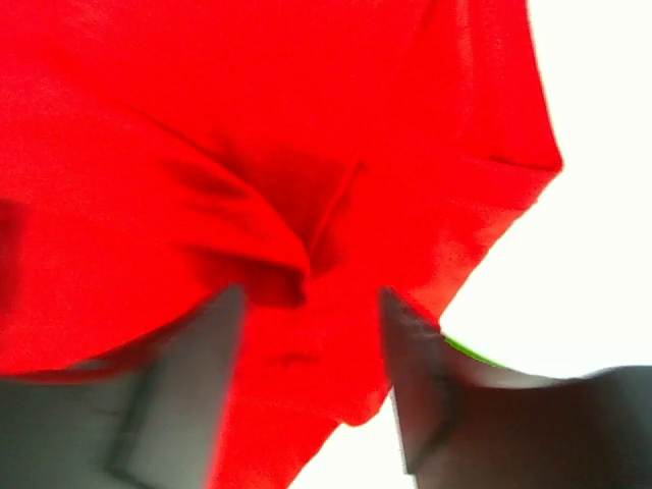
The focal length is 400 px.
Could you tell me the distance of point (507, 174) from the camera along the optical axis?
0.542 feet

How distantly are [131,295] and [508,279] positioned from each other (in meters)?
0.182

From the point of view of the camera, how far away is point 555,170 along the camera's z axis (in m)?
0.167

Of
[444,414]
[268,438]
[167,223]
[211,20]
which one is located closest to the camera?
[444,414]

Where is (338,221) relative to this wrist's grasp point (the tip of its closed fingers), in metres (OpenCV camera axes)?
(0.012, -0.029, 0.028)

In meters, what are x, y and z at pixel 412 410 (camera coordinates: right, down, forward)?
(0.026, 0.049, 0.122)

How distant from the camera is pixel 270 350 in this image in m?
0.203

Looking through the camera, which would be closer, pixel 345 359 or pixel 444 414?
pixel 444 414

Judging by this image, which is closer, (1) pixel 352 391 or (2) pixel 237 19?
(2) pixel 237 19

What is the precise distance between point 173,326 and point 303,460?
0.177 m

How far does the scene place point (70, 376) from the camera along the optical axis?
64 millimetres

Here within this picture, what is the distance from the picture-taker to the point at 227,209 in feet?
0.564

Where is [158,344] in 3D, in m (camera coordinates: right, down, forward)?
(-0.040, 0.022, 0.094)

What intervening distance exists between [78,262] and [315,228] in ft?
0.356

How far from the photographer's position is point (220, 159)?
16.3 centimetres

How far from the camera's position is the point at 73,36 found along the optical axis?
141 mm

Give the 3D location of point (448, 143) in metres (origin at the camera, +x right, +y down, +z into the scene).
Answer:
(0.050, -0.044, 0.161)

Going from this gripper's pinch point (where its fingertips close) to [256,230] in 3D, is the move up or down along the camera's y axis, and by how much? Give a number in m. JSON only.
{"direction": "up", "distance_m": 0.025}

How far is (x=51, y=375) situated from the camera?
0.064m

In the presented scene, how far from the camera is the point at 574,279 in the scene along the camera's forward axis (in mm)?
198

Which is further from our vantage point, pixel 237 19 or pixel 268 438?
pixel 268 438

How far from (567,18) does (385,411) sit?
204mm

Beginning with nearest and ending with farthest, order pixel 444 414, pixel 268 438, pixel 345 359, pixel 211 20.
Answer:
pixel 444 414 → pixel 211 20 → pixel 345 359 → pixel 268 438

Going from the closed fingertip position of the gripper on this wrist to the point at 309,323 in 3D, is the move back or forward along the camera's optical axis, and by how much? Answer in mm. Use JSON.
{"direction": "forward", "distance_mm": 46}

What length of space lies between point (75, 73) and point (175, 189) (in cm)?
5.4

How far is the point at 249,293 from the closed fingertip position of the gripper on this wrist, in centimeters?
5.1

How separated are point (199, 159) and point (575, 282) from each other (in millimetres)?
188
